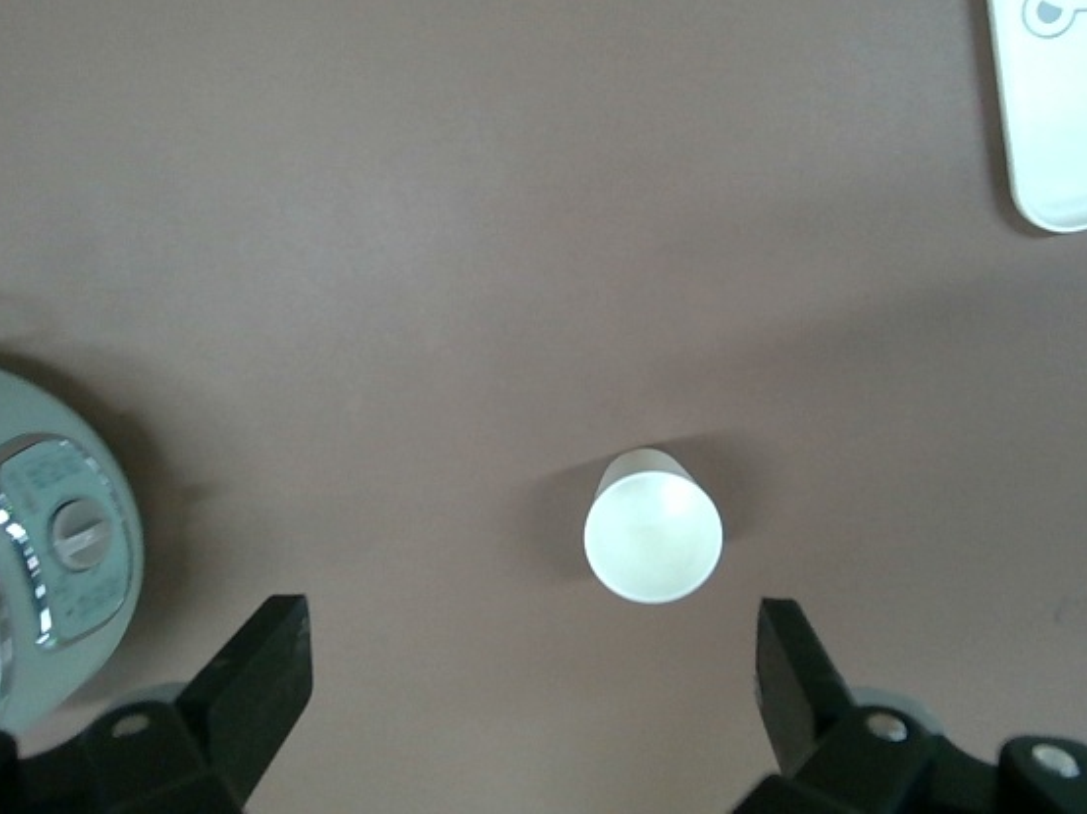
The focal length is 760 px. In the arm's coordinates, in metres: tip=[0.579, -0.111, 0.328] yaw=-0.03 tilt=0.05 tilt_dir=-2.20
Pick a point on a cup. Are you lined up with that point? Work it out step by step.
Cup: at (656, 528)
Going straight down, the gripper lands at: (579, 381)
Gap right in the image ≈ 0.044 m
Gap up in the image ≈ -0.070 m
Image right, in the arm's axes = (cos(yaw), sin(yaw)) = (cos(-0.03), sin(-0.03)) = (1.000, -0.030)
Image up, in the arm's axes = (-sin(yaw), cos(yaw)) = (0.030, 1.000)
Move = gap right · image right + gap up · image up = 0.044 · (1.000, -0.030) + (-0.070) · (0.030, 1.000) = (0.042, -0.071) m
Target = tip + move = (0.579, -0.111) + (0.042, -0.071) = (0.621, -0.182) m
Length of the move = √(0.042² + (-0.071)²) = 0.082 m
Lined up (within 0.02 m)? 0.082 ≥ 0.02, so no
